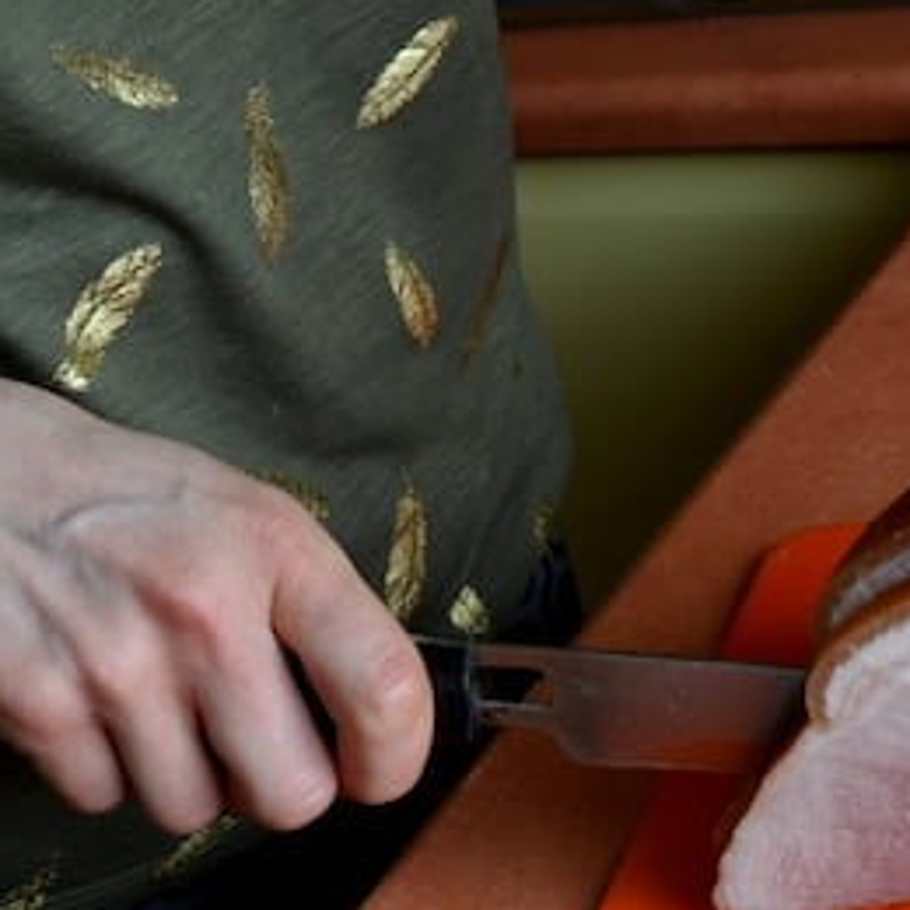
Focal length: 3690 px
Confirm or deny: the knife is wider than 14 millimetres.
yes
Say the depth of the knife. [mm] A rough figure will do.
about 796 millimetres
